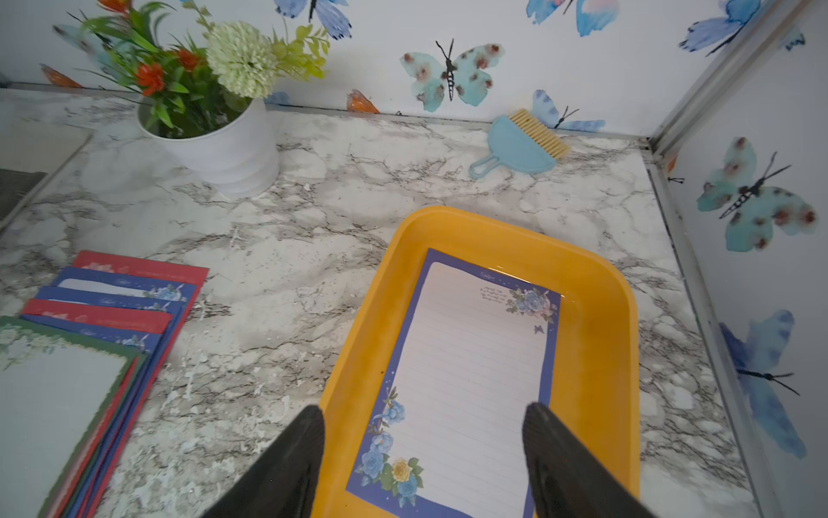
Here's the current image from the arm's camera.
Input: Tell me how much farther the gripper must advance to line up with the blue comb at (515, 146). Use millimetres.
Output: About 411 mm.
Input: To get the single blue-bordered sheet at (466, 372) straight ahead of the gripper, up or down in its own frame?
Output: Down.
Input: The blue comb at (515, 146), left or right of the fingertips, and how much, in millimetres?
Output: 151 mm to the right.
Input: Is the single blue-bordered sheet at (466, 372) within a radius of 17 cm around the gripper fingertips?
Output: No.
